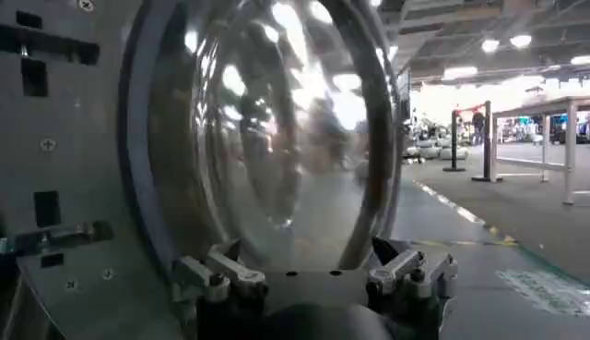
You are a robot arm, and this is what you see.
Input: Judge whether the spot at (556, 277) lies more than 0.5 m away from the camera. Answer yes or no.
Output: Yes
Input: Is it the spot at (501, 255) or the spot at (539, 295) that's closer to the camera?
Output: The spot at (539, 295)
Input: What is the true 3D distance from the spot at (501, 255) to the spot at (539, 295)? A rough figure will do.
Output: 0.36 m
